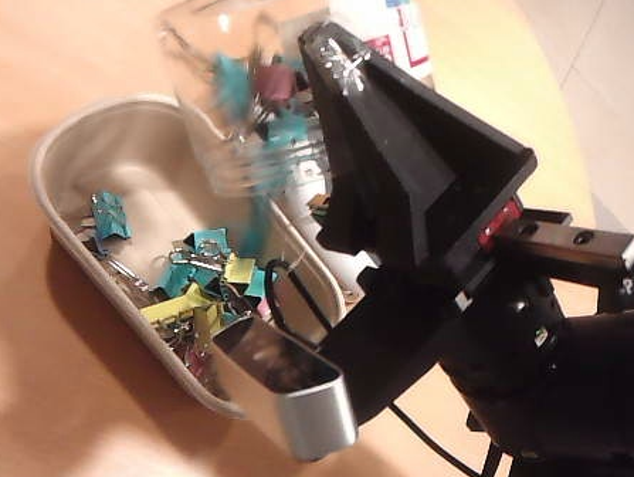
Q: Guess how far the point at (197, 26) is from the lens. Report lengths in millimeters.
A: 220 mm
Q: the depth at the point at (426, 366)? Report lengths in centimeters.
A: 22 cm
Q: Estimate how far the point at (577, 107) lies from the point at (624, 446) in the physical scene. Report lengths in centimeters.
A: 224 cm
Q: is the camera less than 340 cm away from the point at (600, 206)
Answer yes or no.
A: Yes
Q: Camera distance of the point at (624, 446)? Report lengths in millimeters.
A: 240 mm
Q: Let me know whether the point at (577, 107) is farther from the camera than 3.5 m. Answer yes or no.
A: No
